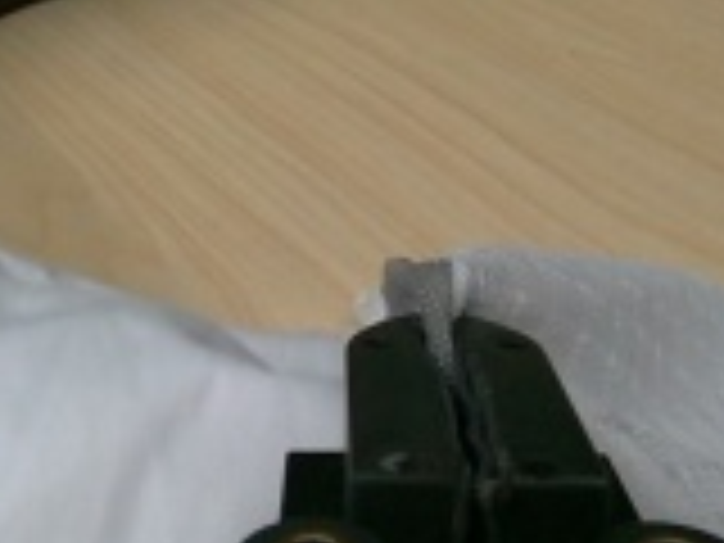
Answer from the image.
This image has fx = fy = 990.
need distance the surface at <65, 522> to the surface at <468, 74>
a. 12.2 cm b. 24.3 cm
b

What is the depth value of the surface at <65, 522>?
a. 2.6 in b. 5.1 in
b

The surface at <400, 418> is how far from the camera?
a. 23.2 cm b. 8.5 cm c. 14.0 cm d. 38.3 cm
b

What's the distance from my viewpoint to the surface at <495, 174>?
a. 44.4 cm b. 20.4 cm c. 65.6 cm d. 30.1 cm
d

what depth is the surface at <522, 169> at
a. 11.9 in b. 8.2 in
a

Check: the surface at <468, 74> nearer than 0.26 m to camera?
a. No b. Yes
a

